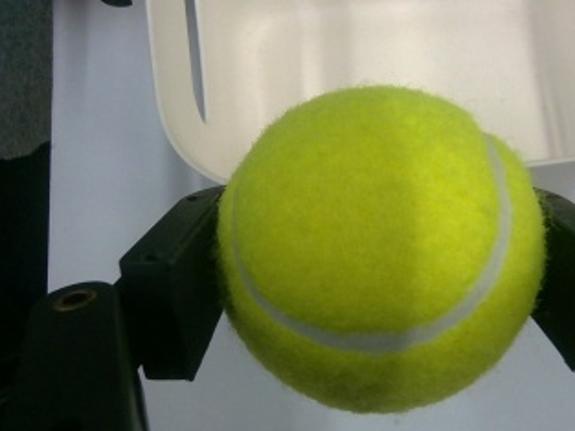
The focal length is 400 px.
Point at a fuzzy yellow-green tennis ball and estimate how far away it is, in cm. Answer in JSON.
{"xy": [381, 243], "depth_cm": 6.7}
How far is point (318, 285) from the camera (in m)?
0.067
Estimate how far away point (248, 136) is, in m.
0.277
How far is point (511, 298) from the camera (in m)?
0.073
